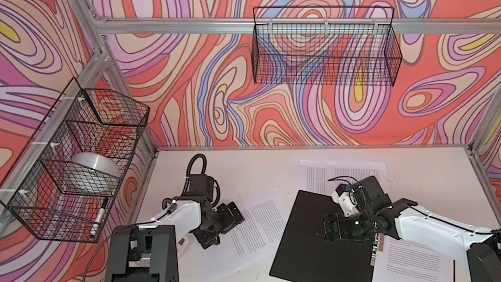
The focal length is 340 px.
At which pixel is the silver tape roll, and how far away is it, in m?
(97, 172), 0.708 m
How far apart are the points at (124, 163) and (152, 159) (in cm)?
50.0
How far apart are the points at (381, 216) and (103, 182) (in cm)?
59.9
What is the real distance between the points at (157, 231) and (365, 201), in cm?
43.5
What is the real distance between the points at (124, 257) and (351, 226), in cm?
49.3
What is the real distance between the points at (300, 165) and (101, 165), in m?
0.618
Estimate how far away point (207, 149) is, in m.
1.269
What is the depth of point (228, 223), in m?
0.899
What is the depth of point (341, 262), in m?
0.948
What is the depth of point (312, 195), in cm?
110.8
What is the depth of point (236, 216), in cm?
92.0
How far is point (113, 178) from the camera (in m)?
0.724
